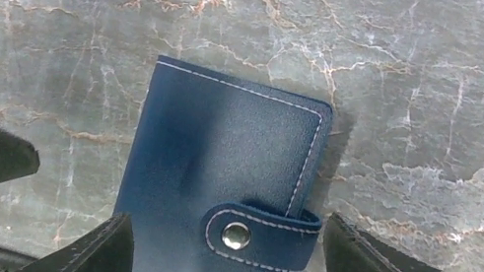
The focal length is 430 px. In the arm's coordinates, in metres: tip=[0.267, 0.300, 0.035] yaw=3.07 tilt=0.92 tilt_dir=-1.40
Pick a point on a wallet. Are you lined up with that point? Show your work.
Wallet: at (230, 141)
Going straight down, the gripper lands at: (228, 220)
Offset right in the picture ≈ -0.002 m
Offset up in the picture ≈ 0.028 m
Picture right, in the arm's axes = (cos(yaw), sin(yaw)) = (cos(3.07), sin(3.07)) = (-0.997, 0.072)
Picture up, in the arm's axes = (-sin(yaw), cos(yaw)) = (-0.072, -0.997)
Move = offset right · picture right + offset up · picture up = -0.002 · (-0.997, 0.072) + 0.028 · (-0.072, -0.997) = (0.000, -0.028) m
New position = tip + move = (0.267, 0.300) + (0.000, -0.028) = (0.267, 0.272) m
Distance to move = √(0.000² + (-0.028)²) = 0.028 m
Lined up (within 0.02 m)? 0.028 ≥ 0.02, so no
